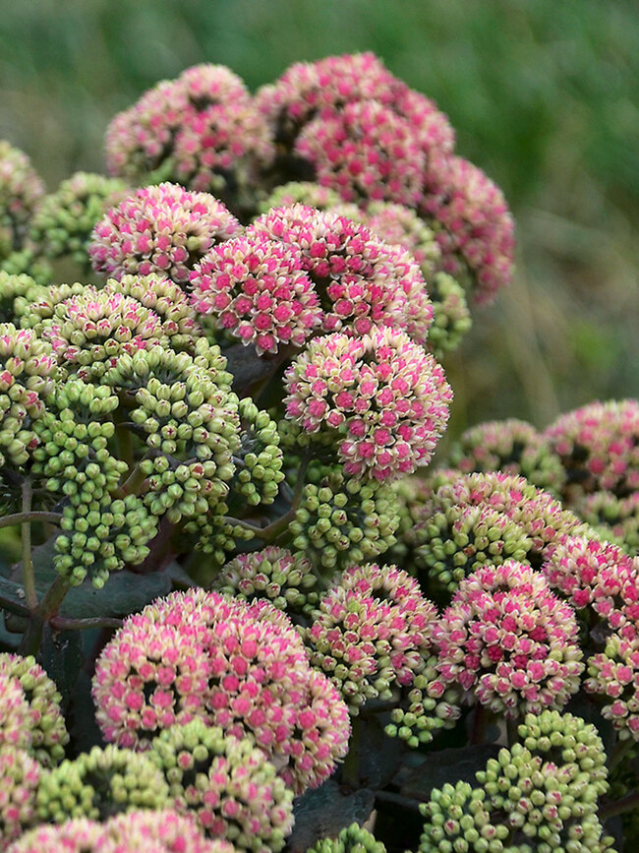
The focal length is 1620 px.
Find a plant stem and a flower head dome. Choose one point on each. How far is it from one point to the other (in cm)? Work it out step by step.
Plant stem: at (28, 549), depth ≈ 50.4 cm
Flower head dome: at (371, 401), depth ≈ 50.7 cm
Difference across the image ≈ 11.6 cm
Depth difference = 50.7 - 50.4 = 0.3 cm
Straight-line distance = √(difference across the image² + depth difference²) = √(11.6² + 0.3²) = 11.6 cm
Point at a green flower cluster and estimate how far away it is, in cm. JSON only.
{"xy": [343, 518], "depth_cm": 52.4}
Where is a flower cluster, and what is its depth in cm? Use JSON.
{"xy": [221, 683], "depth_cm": 46.8}
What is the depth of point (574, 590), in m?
0.525
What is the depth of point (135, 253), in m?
0.545
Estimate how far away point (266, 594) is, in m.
0.528
